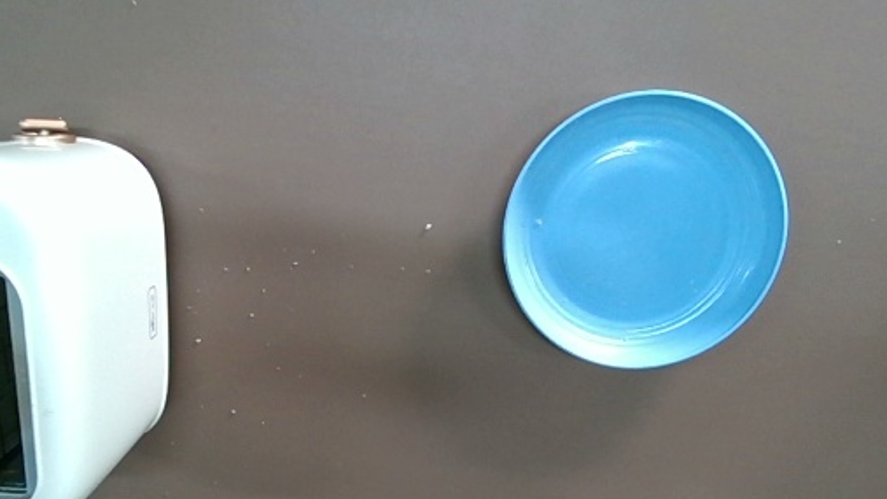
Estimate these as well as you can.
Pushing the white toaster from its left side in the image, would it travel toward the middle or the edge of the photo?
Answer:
the middle
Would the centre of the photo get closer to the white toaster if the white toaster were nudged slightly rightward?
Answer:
yes
